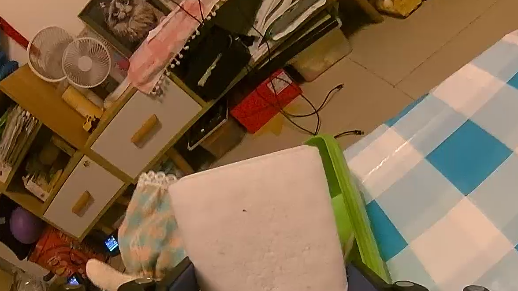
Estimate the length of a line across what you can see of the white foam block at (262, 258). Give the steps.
Physical span ≈ 5.9 cm
Endpoints: (197, 275), (339, 239)
Span in the image = √((339 - 197)² + (275 - 239)²) = 146 px
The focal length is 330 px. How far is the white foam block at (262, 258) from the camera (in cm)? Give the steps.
Distance = focal length · physical span / span in the image = 330 · 5.9 / 146 = 13.3 cm
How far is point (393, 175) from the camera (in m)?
0.262
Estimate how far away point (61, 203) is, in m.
1.051
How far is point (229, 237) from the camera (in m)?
0.127
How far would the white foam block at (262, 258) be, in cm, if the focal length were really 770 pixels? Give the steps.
Distance = focal length · physical span / span in the image = 770 · 5.9 / 146 = 31.1 cm
